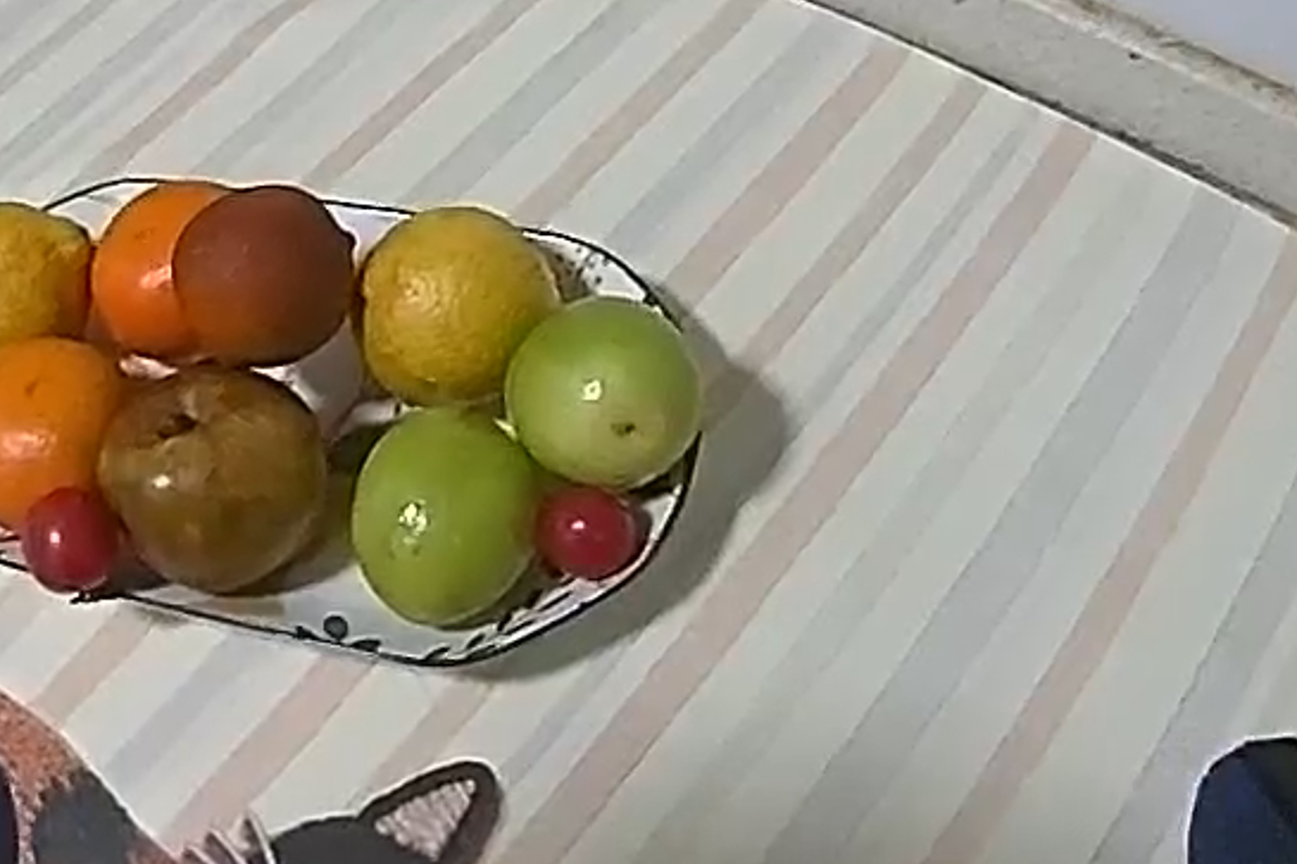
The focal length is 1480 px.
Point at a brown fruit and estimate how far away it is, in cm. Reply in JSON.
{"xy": [255, 270], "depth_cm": 41.9}
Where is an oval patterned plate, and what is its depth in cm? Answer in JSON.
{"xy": [322, 603], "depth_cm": 42.6}
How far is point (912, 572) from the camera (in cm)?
43.5
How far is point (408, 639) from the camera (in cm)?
40.8
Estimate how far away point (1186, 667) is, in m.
0.406
